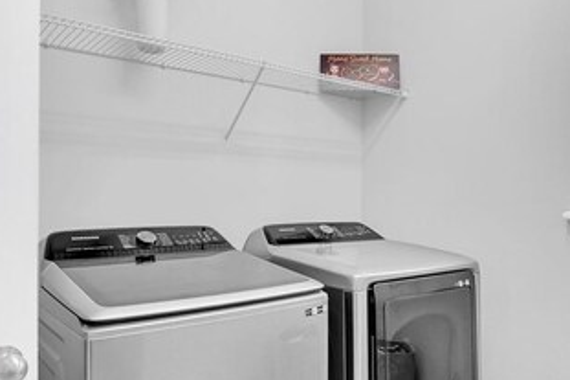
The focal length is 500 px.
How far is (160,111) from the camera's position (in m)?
2.01

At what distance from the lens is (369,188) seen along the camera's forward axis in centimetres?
263

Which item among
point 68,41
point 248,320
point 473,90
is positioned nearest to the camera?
point 248,320

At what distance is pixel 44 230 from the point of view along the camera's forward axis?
1.71 m

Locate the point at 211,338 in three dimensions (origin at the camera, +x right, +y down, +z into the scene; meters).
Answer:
(-0.18, 0.36, 1.22)

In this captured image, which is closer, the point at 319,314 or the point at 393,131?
the point at 319,314

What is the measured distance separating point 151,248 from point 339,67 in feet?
4.13

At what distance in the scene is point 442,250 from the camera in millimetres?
2219

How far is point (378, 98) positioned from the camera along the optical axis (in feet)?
8.42

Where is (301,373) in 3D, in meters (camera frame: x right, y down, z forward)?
(0.05, 0.52, 1.39)

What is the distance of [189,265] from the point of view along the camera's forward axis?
1.54m

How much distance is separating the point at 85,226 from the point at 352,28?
1690 millimetres

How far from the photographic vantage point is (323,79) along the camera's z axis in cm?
218

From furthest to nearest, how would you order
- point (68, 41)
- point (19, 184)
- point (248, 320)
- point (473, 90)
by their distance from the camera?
point (473, 90) → point (68, 41) → point (248, 320) → point (19, 184)

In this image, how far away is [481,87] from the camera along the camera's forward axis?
213 cm

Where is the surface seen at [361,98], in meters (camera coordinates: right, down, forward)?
(0.40, -0.47, 2.62)

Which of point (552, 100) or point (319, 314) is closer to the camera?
point (319, 314)

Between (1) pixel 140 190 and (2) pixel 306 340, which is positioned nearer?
(2) pixel 306 340

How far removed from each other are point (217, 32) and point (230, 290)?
4.17 ft

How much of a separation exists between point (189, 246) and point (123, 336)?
0.70 meters

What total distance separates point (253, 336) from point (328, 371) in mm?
402

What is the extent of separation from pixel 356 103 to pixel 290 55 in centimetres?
46

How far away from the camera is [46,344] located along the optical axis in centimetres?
127
